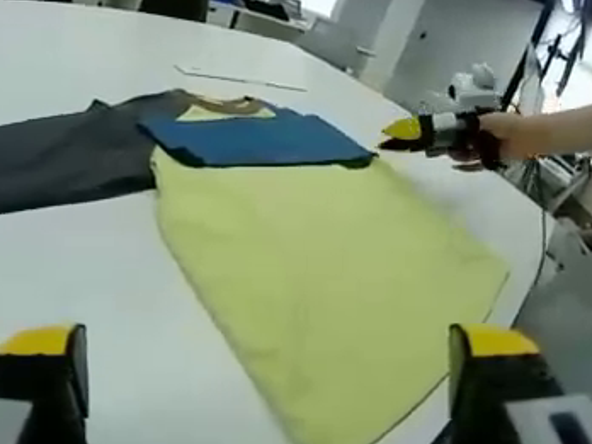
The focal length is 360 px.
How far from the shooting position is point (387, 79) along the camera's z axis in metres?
4.609

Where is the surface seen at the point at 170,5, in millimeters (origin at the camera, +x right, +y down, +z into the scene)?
(-597, -1041, 1434)

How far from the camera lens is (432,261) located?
345mm

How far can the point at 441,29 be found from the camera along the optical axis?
4.414m

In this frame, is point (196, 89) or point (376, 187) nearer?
point (376, 187)

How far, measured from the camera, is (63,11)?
25.46 inches

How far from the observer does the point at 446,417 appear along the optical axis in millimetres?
196

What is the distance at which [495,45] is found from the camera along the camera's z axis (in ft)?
13.013

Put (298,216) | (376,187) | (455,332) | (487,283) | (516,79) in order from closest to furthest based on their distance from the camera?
(455,332), (298,216), (487,283), (376,187), (516,79)

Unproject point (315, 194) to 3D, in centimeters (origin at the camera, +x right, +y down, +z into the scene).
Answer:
(1.9, -2.7, 35.6)

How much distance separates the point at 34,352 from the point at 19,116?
11.71 inches

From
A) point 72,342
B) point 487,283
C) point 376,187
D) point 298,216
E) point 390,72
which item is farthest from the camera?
point 390,72

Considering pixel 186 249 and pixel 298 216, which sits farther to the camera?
pixel 298 216

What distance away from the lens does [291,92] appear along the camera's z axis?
673 mm

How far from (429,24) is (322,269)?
18.119 feet

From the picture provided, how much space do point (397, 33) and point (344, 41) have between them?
1.791m

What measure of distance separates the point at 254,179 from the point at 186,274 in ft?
0.461

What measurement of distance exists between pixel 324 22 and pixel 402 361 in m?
3.235

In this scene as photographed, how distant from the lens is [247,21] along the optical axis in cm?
260.3

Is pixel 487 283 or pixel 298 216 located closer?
pixel 298 216

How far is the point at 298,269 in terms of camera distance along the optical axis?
0.852 ft

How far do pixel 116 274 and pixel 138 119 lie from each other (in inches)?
8.04

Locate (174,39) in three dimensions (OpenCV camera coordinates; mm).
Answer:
(-275, -413, 710)
